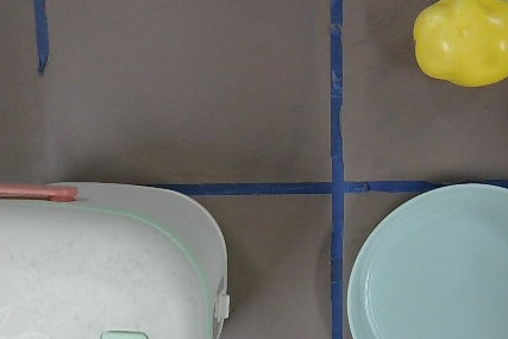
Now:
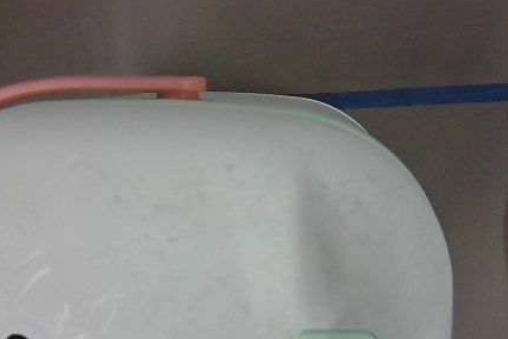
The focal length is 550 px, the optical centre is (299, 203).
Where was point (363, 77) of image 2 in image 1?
[216, 175]
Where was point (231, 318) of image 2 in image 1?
[69, 322]
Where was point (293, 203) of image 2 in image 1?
[102, 263]
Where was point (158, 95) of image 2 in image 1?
[47, 198]
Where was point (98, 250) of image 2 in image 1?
[0, 284]
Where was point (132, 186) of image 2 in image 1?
[19, 251]
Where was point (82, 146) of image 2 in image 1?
out of view
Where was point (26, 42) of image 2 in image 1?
out of view
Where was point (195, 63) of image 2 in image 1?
[102, 160]
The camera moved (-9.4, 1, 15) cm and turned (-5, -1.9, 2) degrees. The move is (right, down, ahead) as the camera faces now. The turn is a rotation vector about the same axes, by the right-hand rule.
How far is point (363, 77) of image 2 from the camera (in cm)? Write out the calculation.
Match in image 1: (216, 175)
Lens distortion: small
With the camera's turn undone = (216, 175) rotated by (5, 1.9, -2) degrees = (232, 129)
Disparity in x = 232 − 363 = -131 px
Pixels from centre = 232 − 299 = -67 px
Depth = (focal length × move right − pixels from centre × move ahead) ÷ disparity = (550 × (-9.4) − (-67) × 15) ÷ (-131) = (-5170 − (-1005)) ÷ (-131) = -4165 ÷ (-131) = 31.8 cm
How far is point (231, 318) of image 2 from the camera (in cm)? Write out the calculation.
Match in image 1: (69, 322)
Lens distortion: small
With the camera's turn undone = (69, 322) rotated by (5, 1.9, -2) degrees = (97, 279)
Disparity in x = 97 − 231 = -134 px
Pixels from centre = 97 − 299 = -202 px
Depth = (focal length × move right − pixels from centre × move ahead) ÷ disparity = (550 × (-9.4) − (-202) × 15) ÷ (-134) = (-5170 − (-3030)) ÷ (-134) = -2140 ÷ (-134) = 16.0 cm
